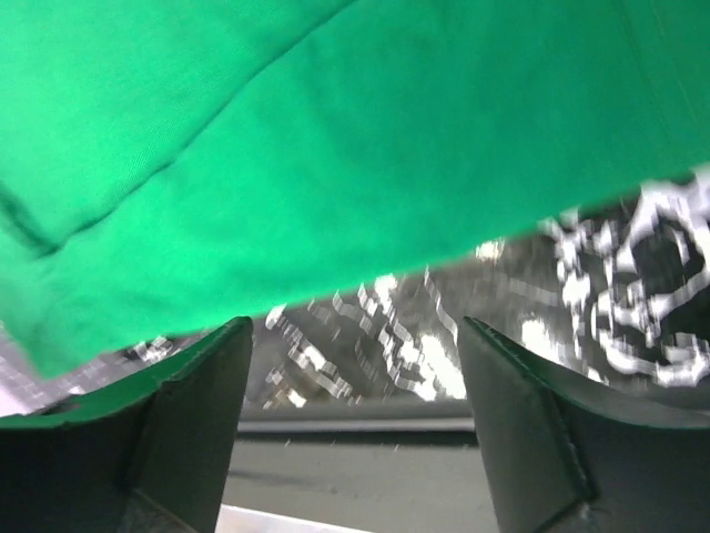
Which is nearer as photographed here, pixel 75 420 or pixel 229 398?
pixel 75 420

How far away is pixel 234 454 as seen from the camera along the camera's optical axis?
1.350ft

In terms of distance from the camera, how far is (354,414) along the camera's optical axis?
281mm

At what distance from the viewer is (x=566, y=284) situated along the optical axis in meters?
0.16

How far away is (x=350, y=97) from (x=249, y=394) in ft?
0.81

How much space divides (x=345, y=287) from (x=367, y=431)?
0.13 m

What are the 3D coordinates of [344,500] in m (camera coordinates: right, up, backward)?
(-0.013, -0.192, -0.362)

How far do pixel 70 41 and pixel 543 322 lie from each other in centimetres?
23.5

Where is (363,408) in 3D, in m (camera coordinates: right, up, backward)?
(0.002, -0.086, -0.273)

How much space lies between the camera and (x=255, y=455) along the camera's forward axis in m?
0.39

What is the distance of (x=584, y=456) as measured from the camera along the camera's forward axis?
69 millimetres

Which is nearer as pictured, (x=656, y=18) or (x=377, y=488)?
(x=656, y=18)

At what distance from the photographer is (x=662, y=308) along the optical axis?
0.15m

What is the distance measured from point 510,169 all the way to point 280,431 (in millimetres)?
282

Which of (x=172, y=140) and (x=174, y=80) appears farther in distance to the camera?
(x=172, y=140)

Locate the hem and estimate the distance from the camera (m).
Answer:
(383, 262), 0.189 m

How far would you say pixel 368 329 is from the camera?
0.22m

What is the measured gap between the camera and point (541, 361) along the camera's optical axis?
4.02 inches
